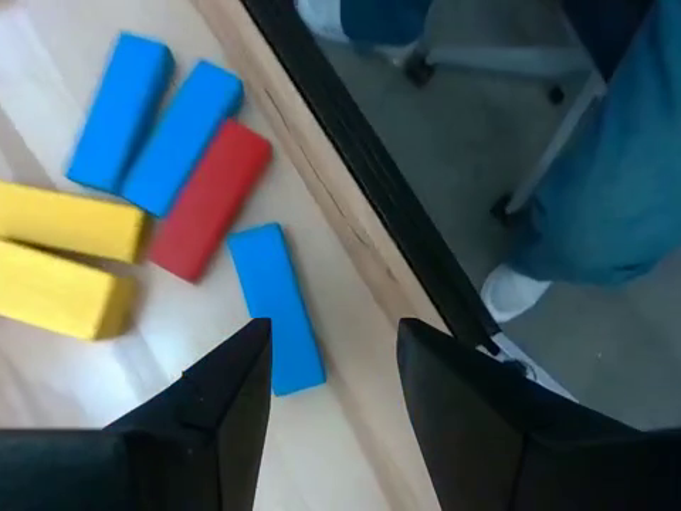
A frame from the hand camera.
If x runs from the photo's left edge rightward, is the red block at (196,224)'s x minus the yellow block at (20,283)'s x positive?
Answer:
yes
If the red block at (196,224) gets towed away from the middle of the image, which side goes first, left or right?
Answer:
left
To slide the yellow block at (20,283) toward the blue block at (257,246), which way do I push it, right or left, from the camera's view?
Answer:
right
